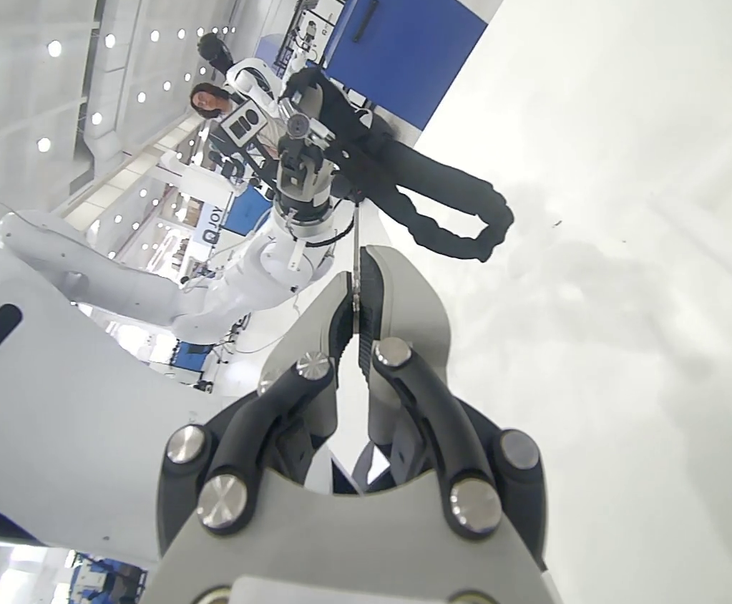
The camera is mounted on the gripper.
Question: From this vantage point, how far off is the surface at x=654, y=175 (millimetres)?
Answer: 309 millimetres

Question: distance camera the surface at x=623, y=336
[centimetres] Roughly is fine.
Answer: 29 centimetres

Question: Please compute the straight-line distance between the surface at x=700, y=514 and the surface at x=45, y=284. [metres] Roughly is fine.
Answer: 0.64 metres

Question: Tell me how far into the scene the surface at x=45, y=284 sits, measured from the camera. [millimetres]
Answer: 378 millimetres

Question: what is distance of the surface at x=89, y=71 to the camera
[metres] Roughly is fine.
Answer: 3.71 metres

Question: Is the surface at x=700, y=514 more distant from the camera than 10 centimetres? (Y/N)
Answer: Y

